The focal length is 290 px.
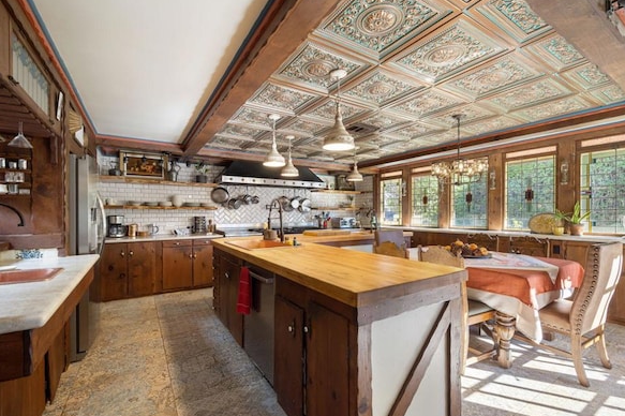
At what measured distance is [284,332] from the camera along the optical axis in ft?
5.92

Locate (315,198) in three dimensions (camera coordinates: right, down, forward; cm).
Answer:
(9, -22, 730)

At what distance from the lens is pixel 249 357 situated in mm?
2572

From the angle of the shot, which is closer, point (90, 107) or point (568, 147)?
point (90, 107)

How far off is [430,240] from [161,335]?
469 cm

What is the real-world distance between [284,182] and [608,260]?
4800 millimetres

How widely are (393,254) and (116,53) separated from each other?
2868 mm

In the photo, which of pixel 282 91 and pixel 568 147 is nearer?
pixel 282 91

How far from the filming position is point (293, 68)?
255cm

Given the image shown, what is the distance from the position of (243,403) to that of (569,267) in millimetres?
3065

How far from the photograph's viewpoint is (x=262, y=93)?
3.10 m

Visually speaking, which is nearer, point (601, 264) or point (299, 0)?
point (299, 0)

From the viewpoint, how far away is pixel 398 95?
10.2 feet

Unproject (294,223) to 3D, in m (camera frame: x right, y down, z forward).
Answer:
(-0.42, 0.37, 6.84)

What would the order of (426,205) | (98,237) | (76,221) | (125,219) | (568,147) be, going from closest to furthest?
(76,221)
(98,237)
(568,147)
(125,219)
(426,205)

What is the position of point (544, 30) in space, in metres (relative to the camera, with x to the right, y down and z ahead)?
(1.62, -1.24, 2.02)

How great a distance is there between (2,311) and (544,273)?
3396 mm

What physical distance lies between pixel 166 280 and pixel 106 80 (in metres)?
3.10

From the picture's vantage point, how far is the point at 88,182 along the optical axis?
2.71m

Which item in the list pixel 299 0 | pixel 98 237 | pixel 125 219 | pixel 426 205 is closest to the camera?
pixel 299 0

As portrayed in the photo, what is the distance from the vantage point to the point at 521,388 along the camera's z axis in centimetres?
210

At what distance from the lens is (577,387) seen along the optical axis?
210 centimetres

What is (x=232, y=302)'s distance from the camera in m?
2.81
